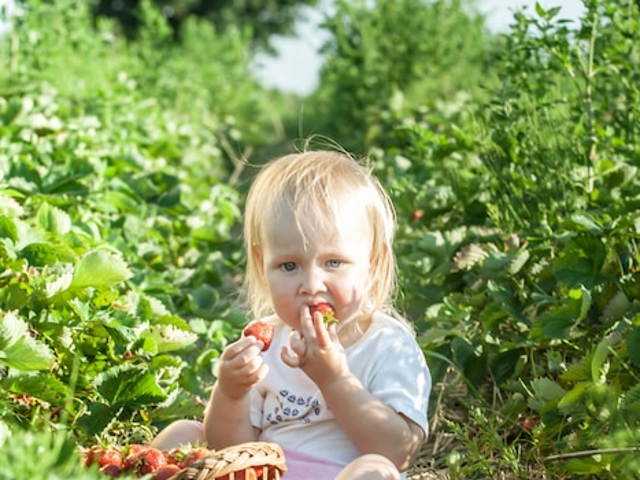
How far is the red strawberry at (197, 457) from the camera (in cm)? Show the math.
Edge pixels: (181, 464), (209, 450)
True size ≈ 5.8 cm
Size in pixels = √((209 − 181)² + (464 − 450)²) = 31 px
Focal length ≈ 1080 px
Depth = focal length × true size / size in pixels = 1080 × 5.8 / 31 = 202.1 cm
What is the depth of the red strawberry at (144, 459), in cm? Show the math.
Edge pixels: (123, 468), (164, 455)
True size ≈ 7.7 cm
Size in pixels = √((164 − 123)² + (468 − 455)²) = 43 px
Depth = focal length × true size / size in pixels = 1080 × 7.7 / 43 = 193.4 cm
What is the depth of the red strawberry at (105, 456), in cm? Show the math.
Edge pixels: (84, 455), (123, 458)
True size ≈ 7.2 cm
Size in pixels = √((123 − 84)² + (458 − 455)²) = 39 px
Depth = focal length × true size / size in pixels = 1080 × 7.2 / 39 = 199.4 cm
